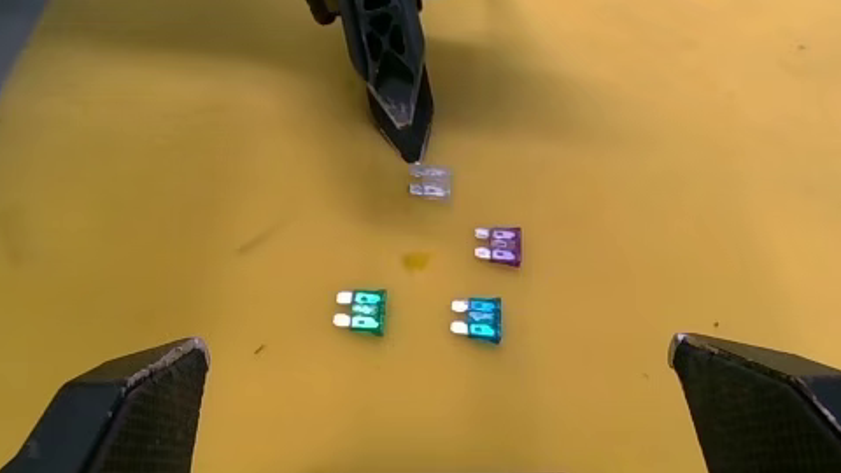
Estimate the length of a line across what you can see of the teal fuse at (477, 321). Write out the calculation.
Physical size: about 1.8 cm
Opposite edges: (454, 321), (501, 321)
Size in the image = 501 - 454 = 47 px
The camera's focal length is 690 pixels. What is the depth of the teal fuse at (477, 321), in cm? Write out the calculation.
Depth = focal length * physical size / size in the image = 690 * 1.8 / 47 = 26.4 cm
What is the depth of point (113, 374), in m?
0.080
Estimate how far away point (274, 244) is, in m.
0.267
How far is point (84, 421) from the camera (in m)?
0.069
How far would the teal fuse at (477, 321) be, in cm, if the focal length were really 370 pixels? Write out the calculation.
Depth = focal length * physical size / size in the image = 370 * 1.8 / 47 = 14.2 cm
